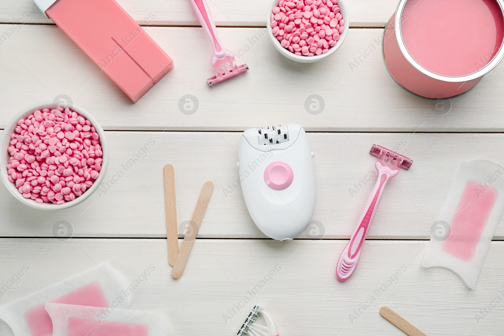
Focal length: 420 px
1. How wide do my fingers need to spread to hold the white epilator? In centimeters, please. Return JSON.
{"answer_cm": 6.6}
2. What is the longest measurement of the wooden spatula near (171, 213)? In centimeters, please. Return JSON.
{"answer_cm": 9.9}
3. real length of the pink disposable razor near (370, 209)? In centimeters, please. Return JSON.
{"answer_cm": 13.4}
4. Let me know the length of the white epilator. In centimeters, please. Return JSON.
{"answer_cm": 10.4}
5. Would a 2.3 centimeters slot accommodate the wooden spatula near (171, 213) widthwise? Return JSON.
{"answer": true}
